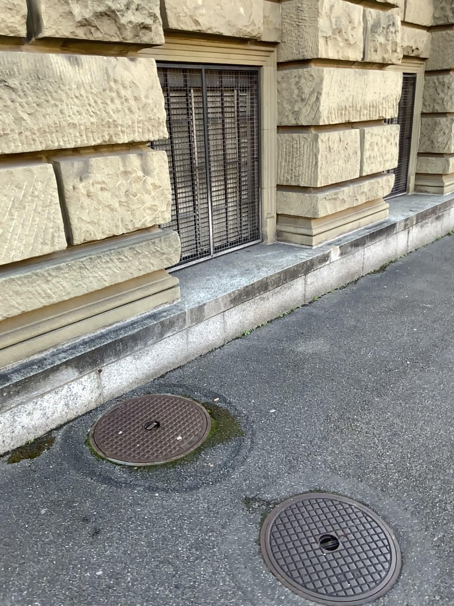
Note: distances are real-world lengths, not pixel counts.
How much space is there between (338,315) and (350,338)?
47 cm

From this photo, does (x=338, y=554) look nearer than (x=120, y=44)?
Yes

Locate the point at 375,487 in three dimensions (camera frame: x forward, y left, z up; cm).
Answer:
(227, -68, -87)

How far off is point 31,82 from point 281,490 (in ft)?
7.29

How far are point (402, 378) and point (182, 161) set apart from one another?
232cm

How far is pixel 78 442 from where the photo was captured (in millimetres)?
2582

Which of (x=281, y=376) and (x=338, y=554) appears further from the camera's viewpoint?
(x=281, y=376)

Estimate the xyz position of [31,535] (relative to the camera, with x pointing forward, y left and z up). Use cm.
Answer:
(202, 79, -97)

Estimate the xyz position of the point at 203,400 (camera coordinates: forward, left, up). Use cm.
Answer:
(297, 13, -62)

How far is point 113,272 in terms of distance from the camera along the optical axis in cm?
290

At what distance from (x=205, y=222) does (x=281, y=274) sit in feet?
2.68

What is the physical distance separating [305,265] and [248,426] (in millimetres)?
1950

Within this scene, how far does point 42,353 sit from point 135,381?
0.63m

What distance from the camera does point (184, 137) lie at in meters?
3.95

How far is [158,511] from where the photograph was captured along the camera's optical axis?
7.00 feet

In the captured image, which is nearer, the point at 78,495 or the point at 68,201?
the point at 78,495

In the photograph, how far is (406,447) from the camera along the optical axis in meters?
2.53

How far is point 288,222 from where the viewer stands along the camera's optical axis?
464cm

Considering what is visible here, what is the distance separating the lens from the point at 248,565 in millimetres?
1890

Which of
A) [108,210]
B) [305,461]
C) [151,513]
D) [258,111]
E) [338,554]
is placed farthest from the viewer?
[258,111]

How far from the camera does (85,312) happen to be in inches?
115

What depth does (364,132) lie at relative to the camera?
490 centimetres

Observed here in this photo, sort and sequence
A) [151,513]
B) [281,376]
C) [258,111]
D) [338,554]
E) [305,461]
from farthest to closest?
[258,111] → [281,376] → [305,461] → [151,513] → [338,554]
